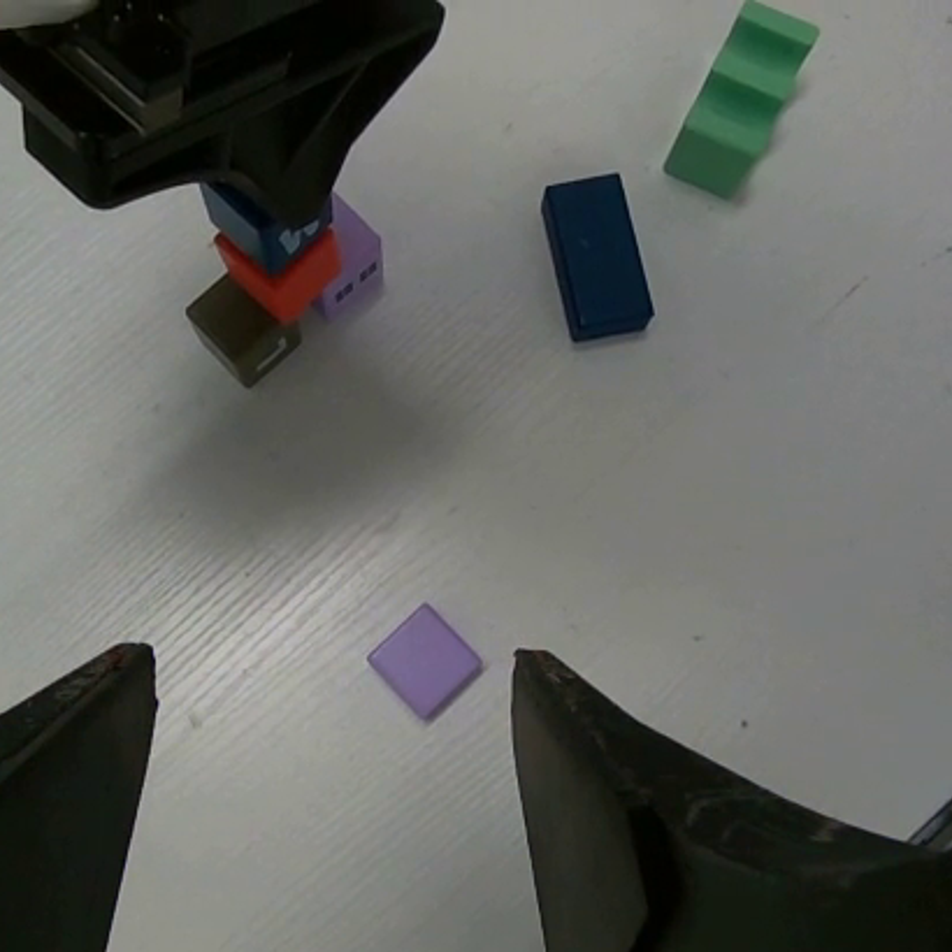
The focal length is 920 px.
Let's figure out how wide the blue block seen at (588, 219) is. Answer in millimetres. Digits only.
31

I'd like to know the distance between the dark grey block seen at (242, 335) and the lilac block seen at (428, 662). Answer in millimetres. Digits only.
136

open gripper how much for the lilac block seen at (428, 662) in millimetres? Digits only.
32

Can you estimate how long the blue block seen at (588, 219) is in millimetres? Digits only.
62

